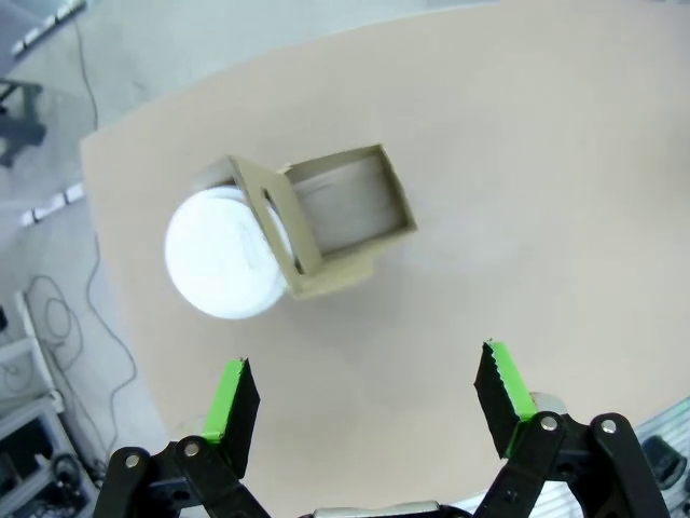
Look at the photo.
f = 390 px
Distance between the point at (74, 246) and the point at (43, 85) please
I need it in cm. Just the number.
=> 83.9
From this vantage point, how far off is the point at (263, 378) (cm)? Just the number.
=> 44.4
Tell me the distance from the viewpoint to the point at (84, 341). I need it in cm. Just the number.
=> 149.2
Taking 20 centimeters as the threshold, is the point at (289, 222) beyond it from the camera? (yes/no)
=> yes
